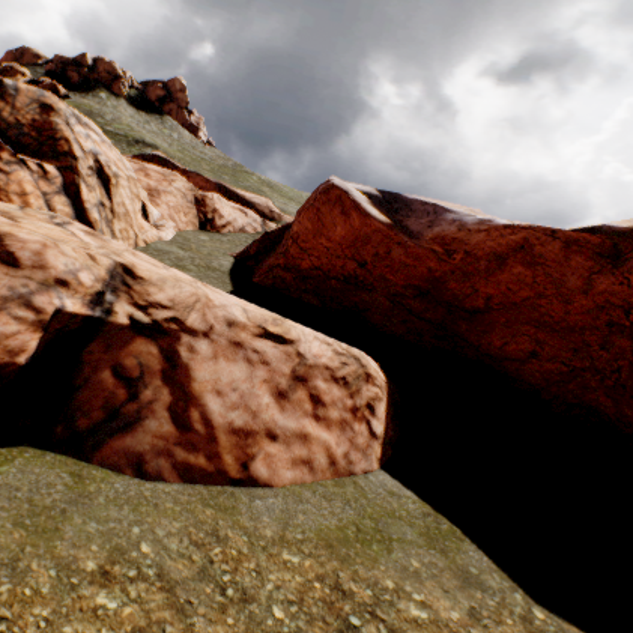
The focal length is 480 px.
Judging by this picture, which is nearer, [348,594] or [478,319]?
[348,594]

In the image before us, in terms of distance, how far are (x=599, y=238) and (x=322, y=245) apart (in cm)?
972

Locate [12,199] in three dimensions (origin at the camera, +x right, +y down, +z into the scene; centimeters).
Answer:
(-1088, -421, 1601)

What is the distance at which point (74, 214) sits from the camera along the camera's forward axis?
59.6 feet

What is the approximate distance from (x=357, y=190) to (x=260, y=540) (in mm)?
15779

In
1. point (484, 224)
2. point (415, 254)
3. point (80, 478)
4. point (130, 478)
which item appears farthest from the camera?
point (415, 254)

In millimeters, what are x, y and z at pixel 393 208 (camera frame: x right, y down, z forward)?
(3008, -4456, 19951)

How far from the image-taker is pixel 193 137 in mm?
69049

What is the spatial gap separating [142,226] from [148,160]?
53.2 ft

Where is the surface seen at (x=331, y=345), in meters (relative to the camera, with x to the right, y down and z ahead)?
(0.32, 0.71, 12.51)

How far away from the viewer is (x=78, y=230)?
1126cm

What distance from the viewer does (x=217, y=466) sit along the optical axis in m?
9.14

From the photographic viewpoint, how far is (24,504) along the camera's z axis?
6768 millimetres

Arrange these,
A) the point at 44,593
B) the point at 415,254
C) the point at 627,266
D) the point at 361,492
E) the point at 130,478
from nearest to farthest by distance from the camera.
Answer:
the point at 44,593
the point at 130,478
the point at 361,492
the point at 627,266
the point at 415,254

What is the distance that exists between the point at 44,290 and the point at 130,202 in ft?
52.5

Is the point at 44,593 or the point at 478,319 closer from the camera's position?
the point at 44,593

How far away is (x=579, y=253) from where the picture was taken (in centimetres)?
1607

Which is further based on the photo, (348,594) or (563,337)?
(563,337)

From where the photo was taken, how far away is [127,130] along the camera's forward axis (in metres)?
53.8

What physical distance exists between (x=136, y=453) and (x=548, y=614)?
7.68m

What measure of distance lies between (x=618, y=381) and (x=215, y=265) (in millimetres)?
16754

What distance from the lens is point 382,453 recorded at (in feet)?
38.5

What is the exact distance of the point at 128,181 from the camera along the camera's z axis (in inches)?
891
